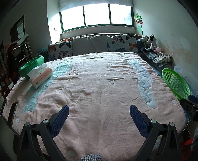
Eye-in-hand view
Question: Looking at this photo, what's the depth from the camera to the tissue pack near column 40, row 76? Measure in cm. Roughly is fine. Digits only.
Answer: 35

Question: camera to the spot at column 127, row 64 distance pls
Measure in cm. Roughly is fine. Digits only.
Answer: 43

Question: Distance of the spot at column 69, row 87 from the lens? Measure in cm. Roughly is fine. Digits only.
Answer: 31

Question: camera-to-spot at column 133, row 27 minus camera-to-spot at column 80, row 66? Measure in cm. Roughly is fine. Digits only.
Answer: 104

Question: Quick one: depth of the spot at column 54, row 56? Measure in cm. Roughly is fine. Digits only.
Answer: 113

